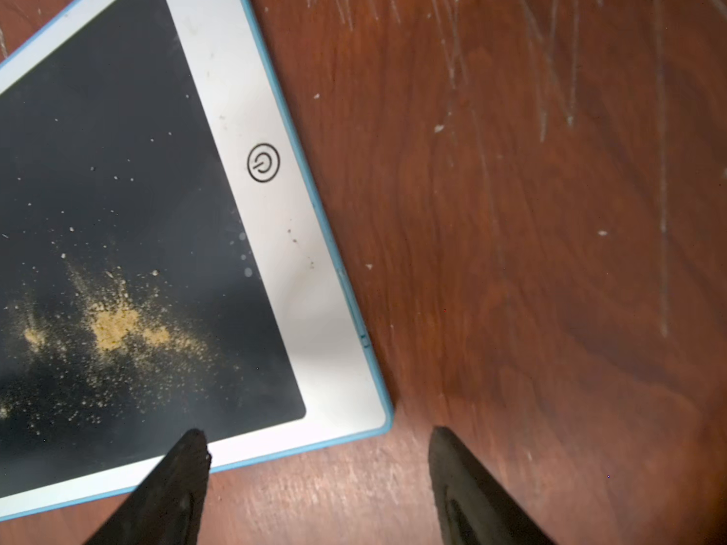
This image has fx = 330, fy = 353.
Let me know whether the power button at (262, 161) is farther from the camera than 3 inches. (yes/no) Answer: Yes
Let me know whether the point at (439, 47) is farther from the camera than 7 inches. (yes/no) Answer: No
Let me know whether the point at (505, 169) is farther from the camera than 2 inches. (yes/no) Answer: Yes
